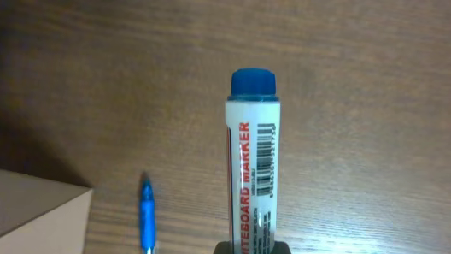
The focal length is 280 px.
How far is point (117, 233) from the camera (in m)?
0.233
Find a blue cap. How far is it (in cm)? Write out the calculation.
Position in the image: (253, 80)
Opposite edges: (231, 82), (275, 81)
Span in pixels = √((275 − 231)² + (82 − 81)²) = 44 px
Actual span ≈ 1.2 cm
Depth = focal length × actual span / span in pixels = 280 × 1.2 / 44 = 7.6 cm
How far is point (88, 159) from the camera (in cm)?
22.2
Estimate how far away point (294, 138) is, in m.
0.232
